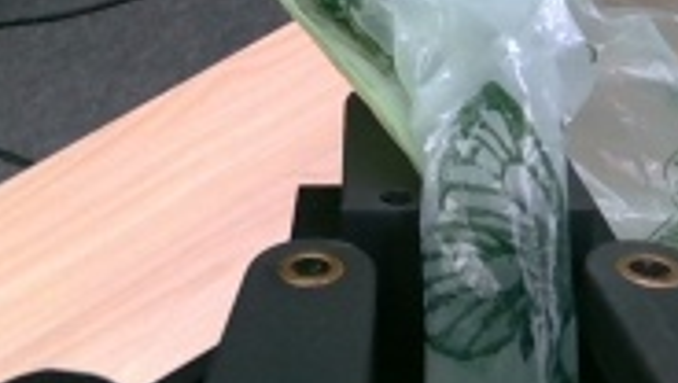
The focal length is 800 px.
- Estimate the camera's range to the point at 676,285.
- 74 mm
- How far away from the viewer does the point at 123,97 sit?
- 1292 mm
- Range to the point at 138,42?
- 1359 mm
